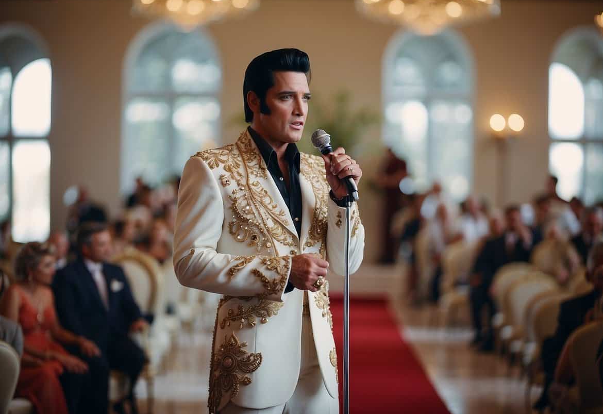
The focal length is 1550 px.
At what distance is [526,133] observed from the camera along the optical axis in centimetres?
2945

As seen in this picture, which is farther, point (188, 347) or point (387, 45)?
point (387, 45)

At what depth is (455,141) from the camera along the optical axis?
30798 mm

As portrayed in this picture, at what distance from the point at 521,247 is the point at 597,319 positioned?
888cm

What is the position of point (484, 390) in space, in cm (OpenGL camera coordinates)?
(152, -152, -1284)

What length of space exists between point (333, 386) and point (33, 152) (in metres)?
25.6

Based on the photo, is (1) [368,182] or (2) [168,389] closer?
(2) [168,389]

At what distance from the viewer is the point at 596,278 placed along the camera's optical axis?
319 inches

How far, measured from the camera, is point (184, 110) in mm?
31109

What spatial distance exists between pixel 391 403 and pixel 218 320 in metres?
6.35

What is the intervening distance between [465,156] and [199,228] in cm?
2633

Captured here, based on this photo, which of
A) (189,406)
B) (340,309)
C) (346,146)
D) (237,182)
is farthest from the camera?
(346,146)

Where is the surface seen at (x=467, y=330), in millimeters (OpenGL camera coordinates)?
(2154, -1608, -20094)

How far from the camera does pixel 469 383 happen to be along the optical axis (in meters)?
13.3

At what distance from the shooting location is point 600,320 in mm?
7708

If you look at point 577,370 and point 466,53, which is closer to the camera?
point 577,370

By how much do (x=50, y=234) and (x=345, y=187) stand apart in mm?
7659

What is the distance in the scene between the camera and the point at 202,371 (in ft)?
46.6

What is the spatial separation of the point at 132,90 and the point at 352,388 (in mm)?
19310

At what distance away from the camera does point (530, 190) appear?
1154 inches

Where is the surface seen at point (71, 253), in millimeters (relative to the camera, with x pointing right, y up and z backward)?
(-2321, -474, -15624)

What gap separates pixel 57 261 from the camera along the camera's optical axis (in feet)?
38.1

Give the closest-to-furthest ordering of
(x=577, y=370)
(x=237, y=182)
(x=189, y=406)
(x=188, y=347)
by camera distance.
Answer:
(x=237, y=182) < (x=577, y=370) < (x=189, y=406) < (x=188, y=347)
